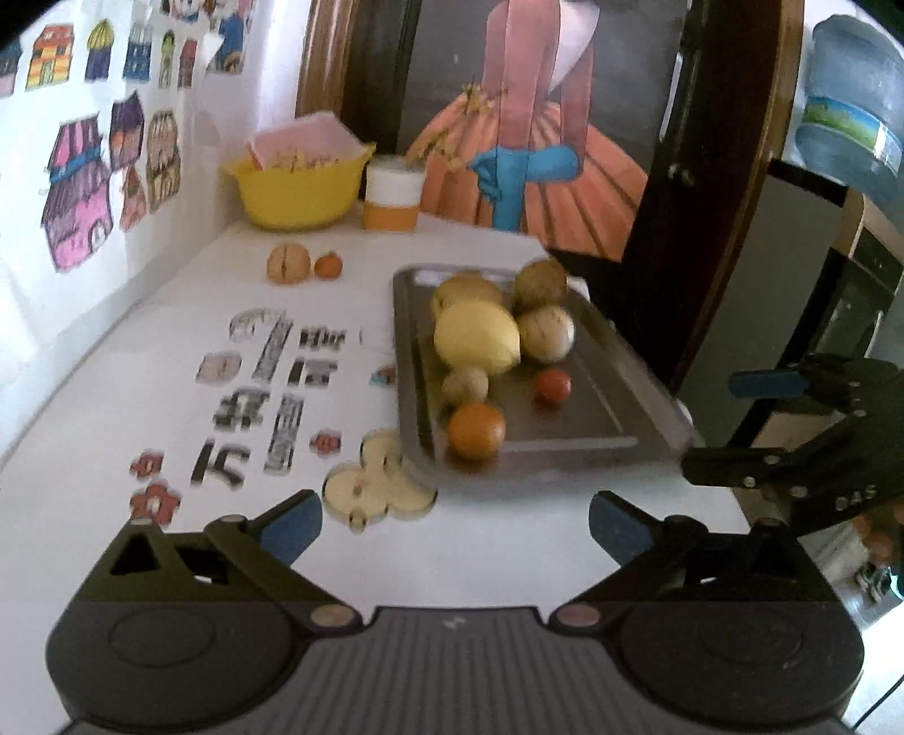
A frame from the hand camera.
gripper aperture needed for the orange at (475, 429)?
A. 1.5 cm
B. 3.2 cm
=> B
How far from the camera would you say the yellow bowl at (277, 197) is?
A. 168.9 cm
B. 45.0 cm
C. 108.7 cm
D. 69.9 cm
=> B
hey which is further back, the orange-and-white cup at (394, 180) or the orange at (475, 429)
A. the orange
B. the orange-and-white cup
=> B
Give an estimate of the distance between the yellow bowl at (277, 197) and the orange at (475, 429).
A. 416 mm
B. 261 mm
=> A
